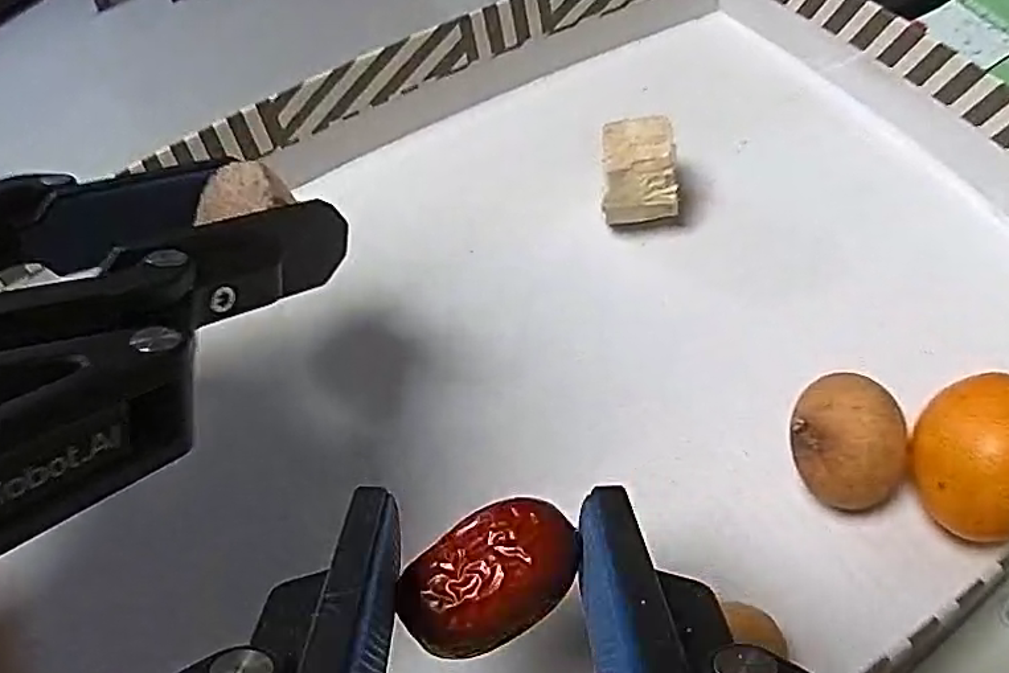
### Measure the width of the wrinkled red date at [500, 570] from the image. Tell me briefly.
I'd say 0.7 inches.

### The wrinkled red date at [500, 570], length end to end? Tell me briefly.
around 1.1 inches

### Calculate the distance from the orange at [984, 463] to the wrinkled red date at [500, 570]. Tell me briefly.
About 3.9 inches.

